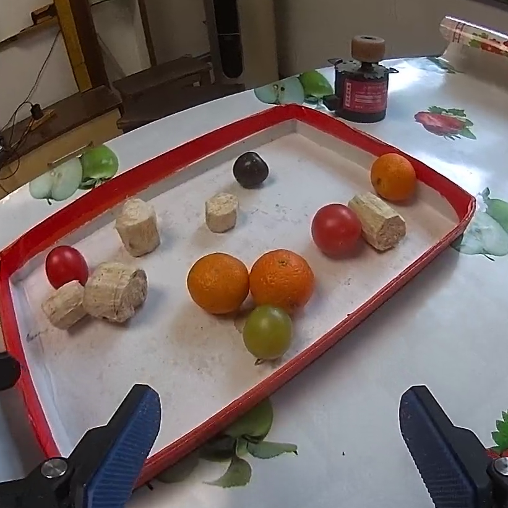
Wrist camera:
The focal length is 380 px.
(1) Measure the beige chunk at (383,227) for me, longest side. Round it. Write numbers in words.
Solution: four centimetres
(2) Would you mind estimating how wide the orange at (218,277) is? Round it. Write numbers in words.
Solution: three centimetres
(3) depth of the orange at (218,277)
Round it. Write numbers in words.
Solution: twenty centimetres
